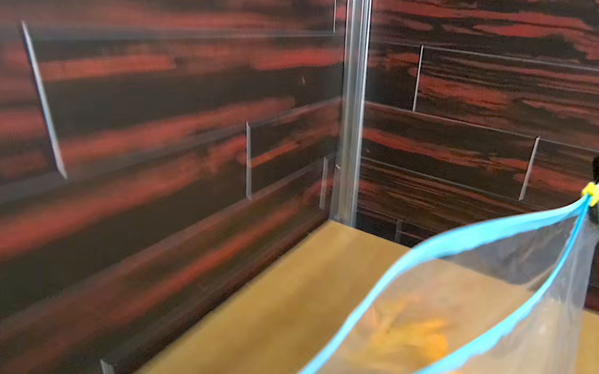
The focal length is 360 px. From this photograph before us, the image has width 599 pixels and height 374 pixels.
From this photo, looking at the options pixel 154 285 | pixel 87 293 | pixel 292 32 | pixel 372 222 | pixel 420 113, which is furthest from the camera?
pixel 372 222

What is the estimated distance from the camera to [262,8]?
48.7 centimetres

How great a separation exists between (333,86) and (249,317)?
409 millimetres

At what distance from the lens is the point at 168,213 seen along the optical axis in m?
0.451

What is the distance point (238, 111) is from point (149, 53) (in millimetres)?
138

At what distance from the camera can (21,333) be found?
358mm

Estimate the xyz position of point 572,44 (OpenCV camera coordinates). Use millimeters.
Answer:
(406, -200, 476)

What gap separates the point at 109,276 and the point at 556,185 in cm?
64.0

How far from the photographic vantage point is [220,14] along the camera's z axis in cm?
43.7

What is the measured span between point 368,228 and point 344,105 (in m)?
0.262

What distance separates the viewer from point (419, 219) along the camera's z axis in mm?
709

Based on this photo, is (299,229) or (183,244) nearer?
(183,244)

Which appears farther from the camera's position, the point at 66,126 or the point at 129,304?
the point at 129,304

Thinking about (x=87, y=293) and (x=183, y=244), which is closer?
(x=87, y=293)

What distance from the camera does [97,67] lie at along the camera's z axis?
35.0 cm

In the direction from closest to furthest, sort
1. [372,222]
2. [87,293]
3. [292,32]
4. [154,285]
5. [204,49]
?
[87,293] → [204,49] → [154,285] → [292,32] → [372,222]

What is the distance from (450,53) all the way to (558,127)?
0.693 ft

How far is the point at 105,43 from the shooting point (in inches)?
13.76

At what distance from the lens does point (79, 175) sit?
1.182 ft

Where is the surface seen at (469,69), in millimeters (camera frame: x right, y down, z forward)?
(292, -187, 575)

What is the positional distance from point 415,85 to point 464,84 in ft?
0.294

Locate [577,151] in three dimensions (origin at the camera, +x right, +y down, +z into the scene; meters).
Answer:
(0.443, -0.053, 0.505)

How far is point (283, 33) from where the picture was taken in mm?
533
